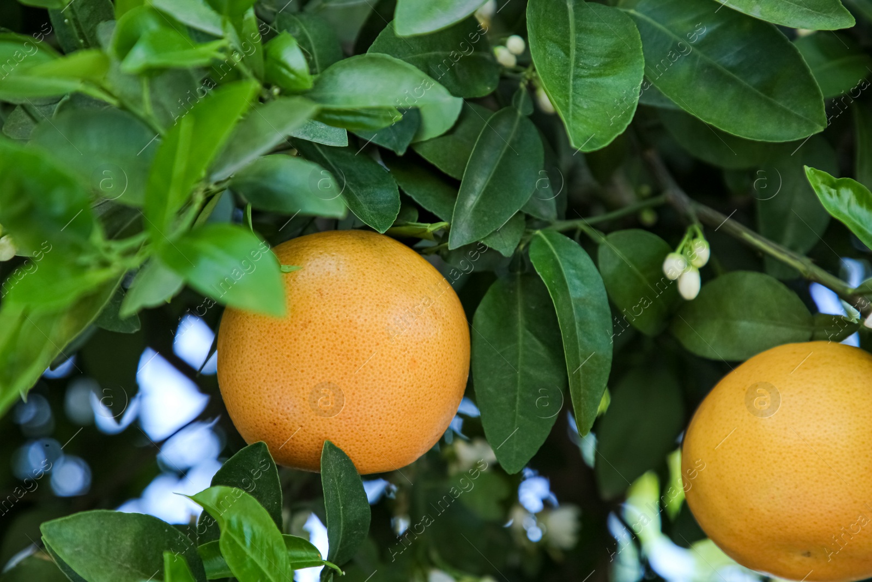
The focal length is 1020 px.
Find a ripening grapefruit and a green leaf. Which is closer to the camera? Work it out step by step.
Ripening grapefruit: at (347, 354), depth ≈ 42.9 cm
Green leaf: at (577, 318), depth ≈ 47.6 cm
Comparison: 42.9 < 47.6
Closer to the camera: ripening grapefruit
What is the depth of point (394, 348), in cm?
43.5
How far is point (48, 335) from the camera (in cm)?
35.7
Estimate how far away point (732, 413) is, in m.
0.49
